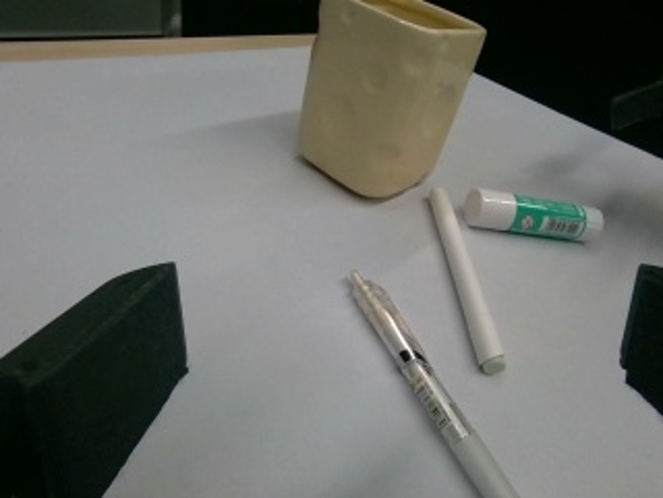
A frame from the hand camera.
(1) Now determine: the point at (148, 274) or the point at (620, 301), which is farther from the camera?
Solution: the point at (620, 301)
(2) Depth to the point at (121, 98), please.
Solution: around 13.3 inches
(3) the point at (216, 154) or the point at (539, 459) nearer to camera
Solution: the point at (539, 459)
